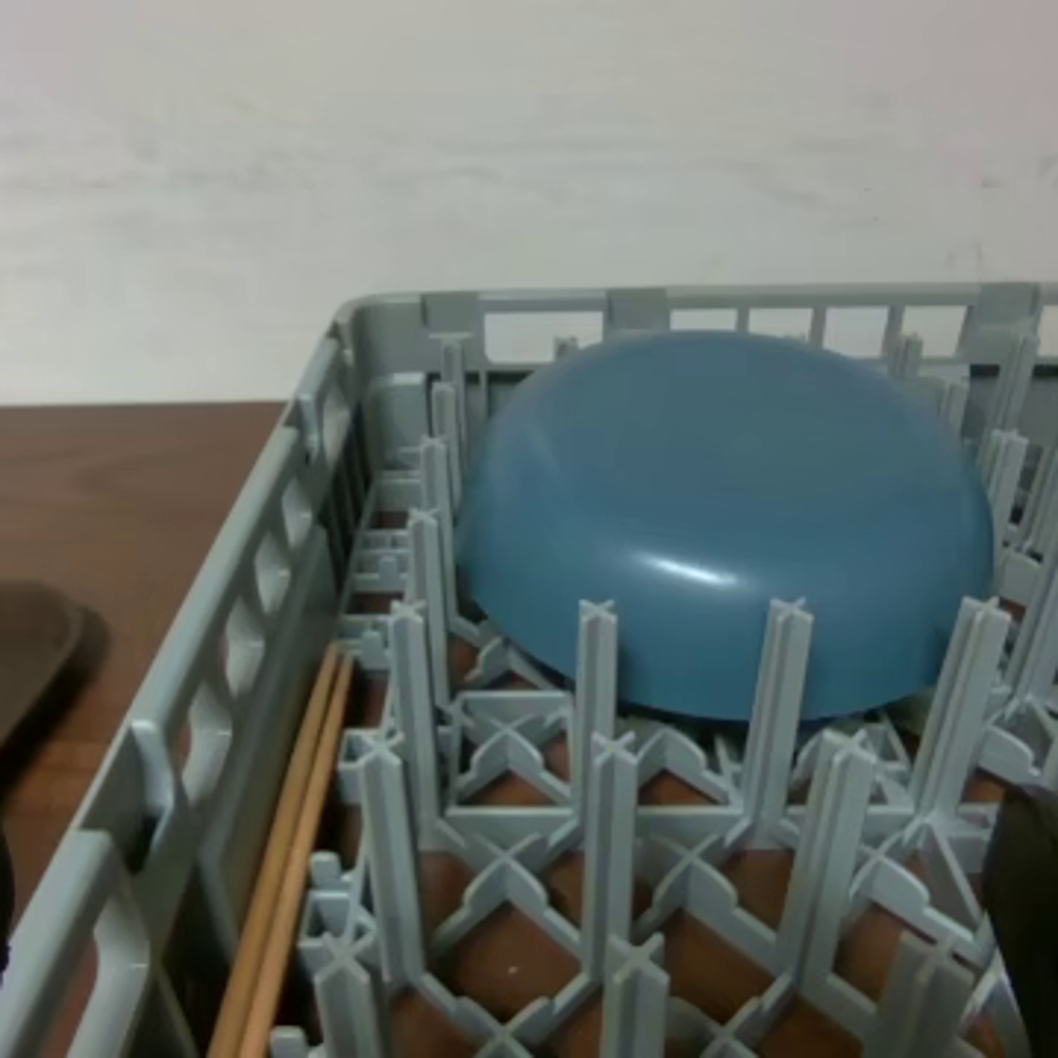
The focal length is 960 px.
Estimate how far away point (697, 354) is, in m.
0.378
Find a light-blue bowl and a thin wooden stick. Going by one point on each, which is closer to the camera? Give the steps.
Light-blue bowl: at (718, 474), depth ≈ 31.3 cm
Thin wooden stick: at (254, 938), depth ≈ 25.0 cm
Compare the depths: 25.0 < 31.3
Answer: thin wooden stick
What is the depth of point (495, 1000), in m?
0.258
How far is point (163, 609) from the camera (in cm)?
42.1
